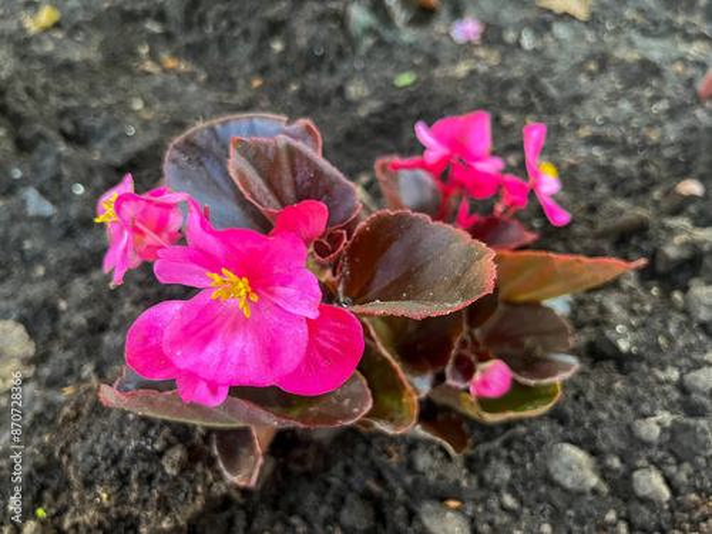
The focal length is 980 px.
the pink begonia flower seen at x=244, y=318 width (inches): 1.5
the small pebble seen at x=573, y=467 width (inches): 0.4
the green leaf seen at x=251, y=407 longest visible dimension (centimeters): 5.0
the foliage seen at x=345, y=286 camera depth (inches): 7.9
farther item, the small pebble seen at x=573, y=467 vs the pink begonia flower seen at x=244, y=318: small pebble
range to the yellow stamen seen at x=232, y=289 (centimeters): 16.5
